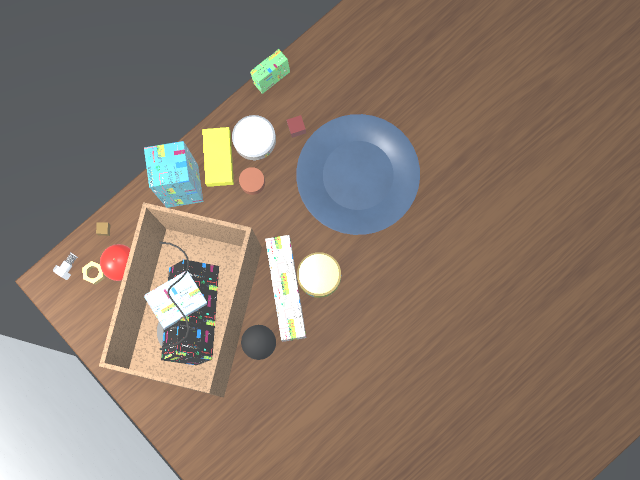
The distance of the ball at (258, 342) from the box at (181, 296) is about 17 cm.
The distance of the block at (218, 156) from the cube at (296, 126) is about 16 cm.
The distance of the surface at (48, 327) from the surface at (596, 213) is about 163 cm.
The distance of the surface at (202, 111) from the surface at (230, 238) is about 118 cm.
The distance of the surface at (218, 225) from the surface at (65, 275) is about 37 cm.
